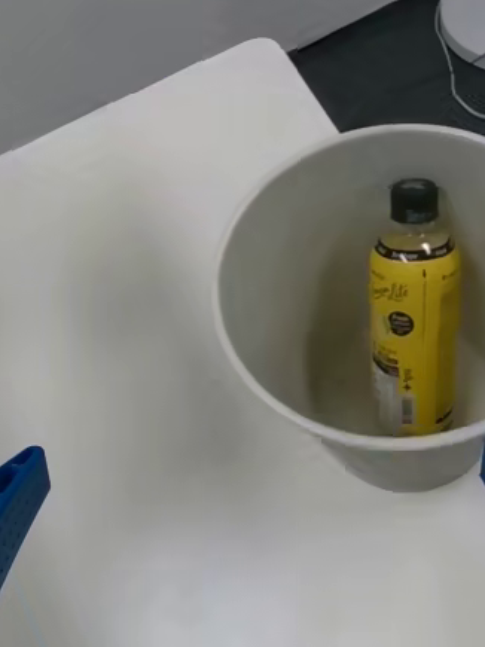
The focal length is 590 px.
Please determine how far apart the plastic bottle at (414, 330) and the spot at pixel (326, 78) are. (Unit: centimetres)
around 158.5 centimetres
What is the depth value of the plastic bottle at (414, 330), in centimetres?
around 39.8 centimetres
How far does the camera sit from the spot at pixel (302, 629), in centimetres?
around 45.8 centimetres
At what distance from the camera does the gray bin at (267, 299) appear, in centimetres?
around 40.7 centimetres
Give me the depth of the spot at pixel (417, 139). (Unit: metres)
around 0.358 metres
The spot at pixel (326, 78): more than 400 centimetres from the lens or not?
no
